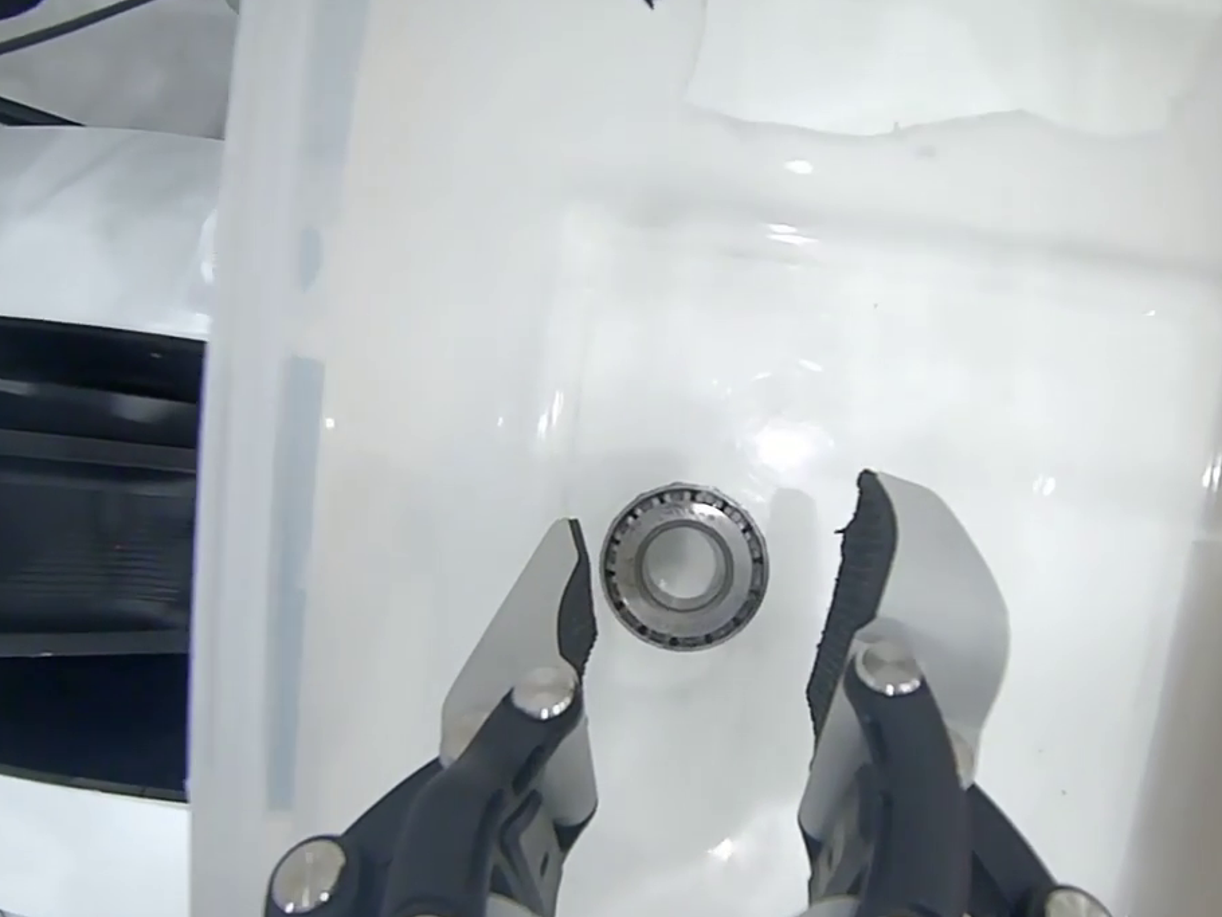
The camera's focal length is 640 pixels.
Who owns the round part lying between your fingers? The photo can't tell me that.
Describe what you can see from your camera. My two gripper fingers are open on either side of a round tapered roller bearing, which lies on a shiny white surface that looks like the bottom of a plastic bin. Along the left, beyond the bin's edge, there are some black and pale objects.
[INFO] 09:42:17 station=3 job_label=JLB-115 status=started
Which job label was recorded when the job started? JLB-115
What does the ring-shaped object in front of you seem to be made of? It seems to be made of metal, probably steel.
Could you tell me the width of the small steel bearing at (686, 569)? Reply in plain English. Somewhere near 3.7 cm.
